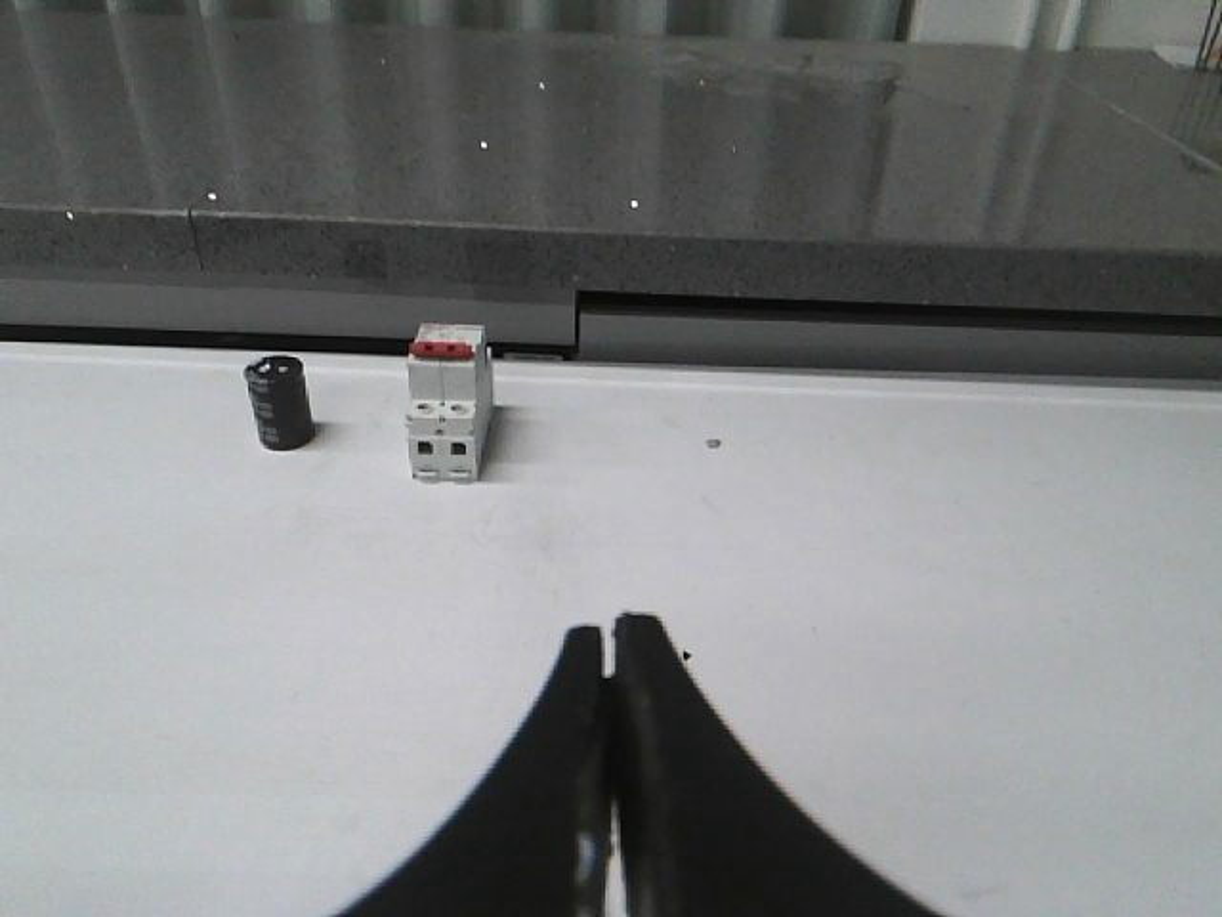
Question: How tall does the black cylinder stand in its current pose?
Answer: 1.9 inches

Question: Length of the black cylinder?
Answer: 2.0 inches

